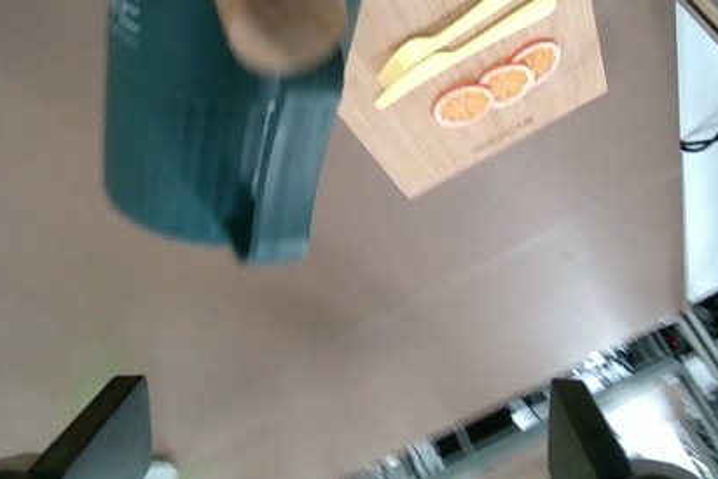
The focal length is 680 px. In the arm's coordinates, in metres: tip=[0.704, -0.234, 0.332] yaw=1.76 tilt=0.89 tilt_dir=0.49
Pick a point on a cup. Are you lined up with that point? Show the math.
Cup: pixel (214, 145)
Spot straight below the gripper: (286, 233)
Error right in the picture ≈ -0.013 m
Error up in the picture ≈ 0.020 m
Picture right, in the arm's axes = (cos(yaw), sin(yaw)) = (cos(1.76), sin(1.76)) = (-0.188, 0.982)
Picture up, in the arm's axes = (-sin(yaw), cos(yaw)) = (-0.982, -0.188)
Move = error right × picture right + error up × picture up = -0.013 × (-0.188, 0.982) + 0.020 × (-0.982, -0.188) = (-0.017, -0.017) m
New position = tip + move = (0.704, -0.234) + (-0.017, -0.017) = (0.687, -0.251) m
Distance to move = √((-0.017)² + (-0.017)²) = 0.024 m
Lined up (within 0.02 m)? 0.024 ≥ 0.02, so no
